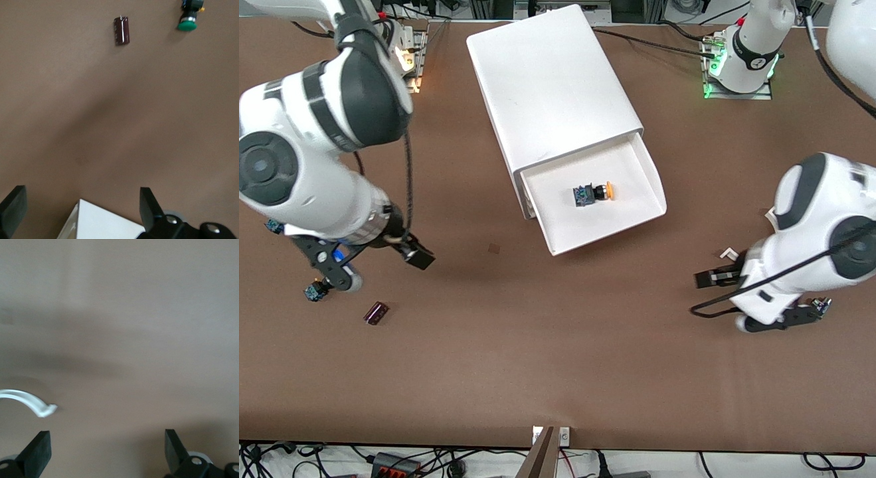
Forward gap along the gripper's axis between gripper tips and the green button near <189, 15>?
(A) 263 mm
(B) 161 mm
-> (A) 263 mm
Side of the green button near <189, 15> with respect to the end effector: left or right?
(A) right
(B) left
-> (A) right
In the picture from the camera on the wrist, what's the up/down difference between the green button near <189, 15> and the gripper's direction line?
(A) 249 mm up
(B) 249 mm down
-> (A) 249 mm up
